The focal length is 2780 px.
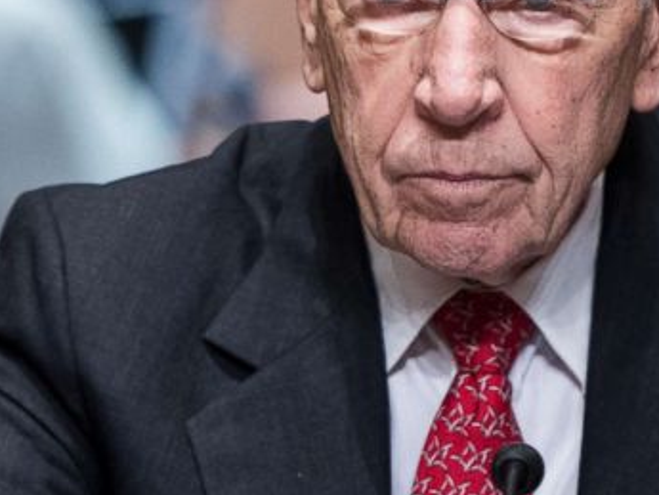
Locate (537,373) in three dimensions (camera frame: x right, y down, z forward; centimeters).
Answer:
(17, 10, 226)

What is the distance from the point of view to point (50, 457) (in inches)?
86.2

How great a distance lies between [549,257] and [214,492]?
343 millimetres

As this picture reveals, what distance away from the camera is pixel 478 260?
2107 mm

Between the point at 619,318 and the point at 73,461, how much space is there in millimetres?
450

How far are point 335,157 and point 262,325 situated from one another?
182mm

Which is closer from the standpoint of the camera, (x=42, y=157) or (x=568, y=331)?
(x=568, y=331)

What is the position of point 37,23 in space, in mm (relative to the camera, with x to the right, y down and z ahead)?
(-468, -359, 4496)

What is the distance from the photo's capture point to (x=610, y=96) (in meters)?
2.16

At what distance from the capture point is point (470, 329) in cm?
225

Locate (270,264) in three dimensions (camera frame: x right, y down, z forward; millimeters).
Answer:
(-48, 14, 2278)

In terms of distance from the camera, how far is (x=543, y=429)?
7.33 ft

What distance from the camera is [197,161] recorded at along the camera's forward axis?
2399mm

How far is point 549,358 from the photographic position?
2.26m

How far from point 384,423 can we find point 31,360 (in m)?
0.29

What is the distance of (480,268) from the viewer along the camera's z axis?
2.11m

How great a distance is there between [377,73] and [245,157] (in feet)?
1.06

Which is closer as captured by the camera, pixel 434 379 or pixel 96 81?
pixel 434 379

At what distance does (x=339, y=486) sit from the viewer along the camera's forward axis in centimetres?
217

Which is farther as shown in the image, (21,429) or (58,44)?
(58,44)

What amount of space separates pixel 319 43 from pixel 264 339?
241 millimetres
